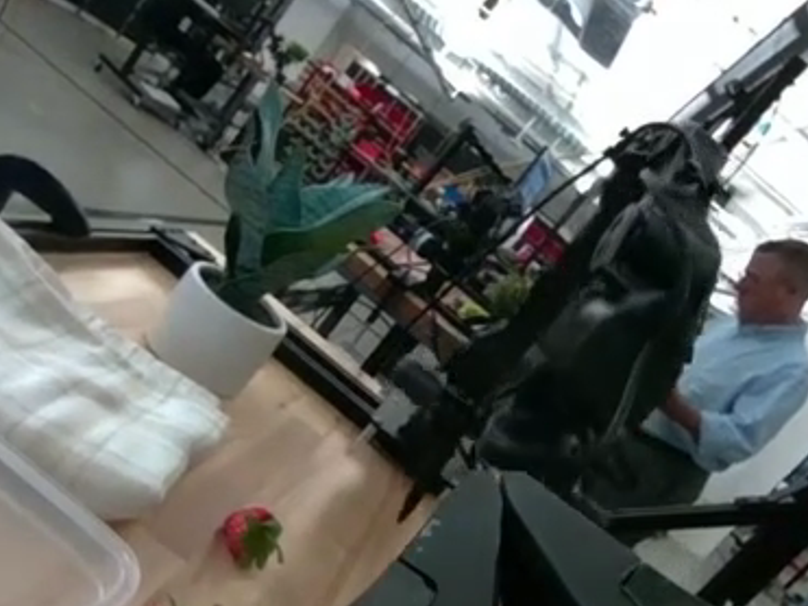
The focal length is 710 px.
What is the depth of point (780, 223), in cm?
437.0
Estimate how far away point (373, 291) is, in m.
1.856
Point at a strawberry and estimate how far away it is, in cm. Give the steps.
Pixel: (249, 530)
Edges: (243, 508), (263, 568)
Span in the image = √((263 − 243)² + (568 − 508)²) = 63 px
Actual span ≈ 4.0 cm
Depth = focal length × actual span / span in the image = 710 × 4.0 / 63 = 45.1 cm
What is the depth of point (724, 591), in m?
0.778
